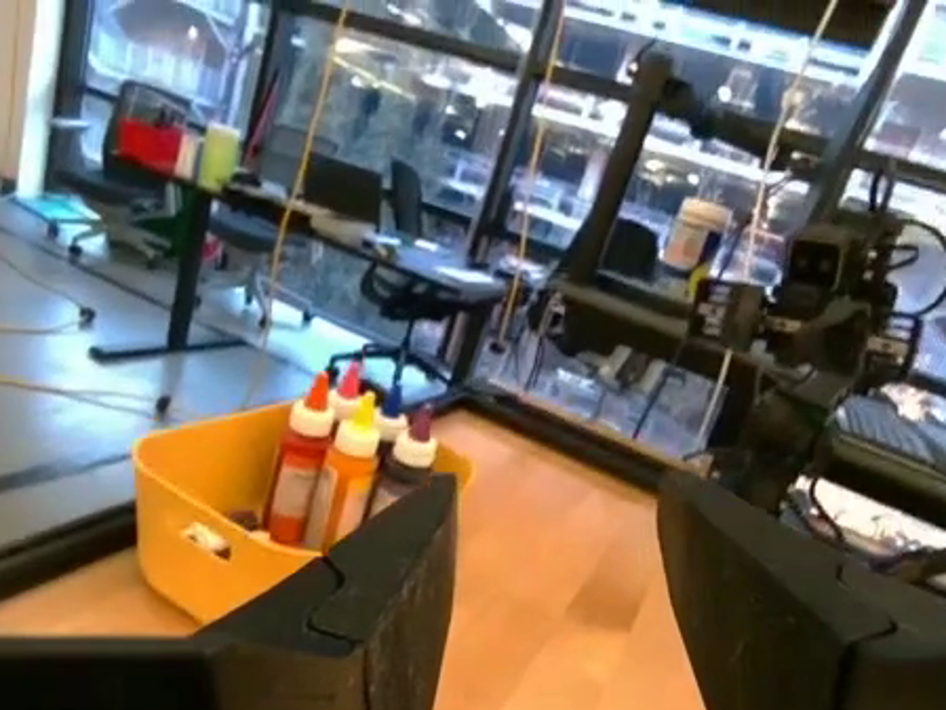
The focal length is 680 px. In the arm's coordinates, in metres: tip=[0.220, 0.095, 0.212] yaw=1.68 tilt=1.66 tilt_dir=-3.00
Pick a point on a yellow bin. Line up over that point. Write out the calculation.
Yellow bin: at (205, 462)
Going straight down, the gripper lands: below the image
Error right in the image: about -0.156 m
Error up in the image: about 0.305 m
Image right, in the arm's axes = (cos(yaw), sin(yaw)) = (cos(1.68), sin(1.68)) = (-0.109, 0.994)
Image up, in the arm's axes = (-sin(yaw), cos(yaw)) = (-0.994, -0.109)
Move = error right * image right + error up * image up = -0.156 * (-0.109, 0.994) + 0.305 * (-0.994, -0.109) = (-0.286, -0.188) m
New position = tip + move = (0.220, 0.095) + (-0.286, -0.188) = (-0.066, -0.093) m
Length of the move = sqrt((-0.286)^2 + (-0.188)^2) = 0.342 m
Lined up already (within 0.02 m)? 0.342 >= 0.02, so no
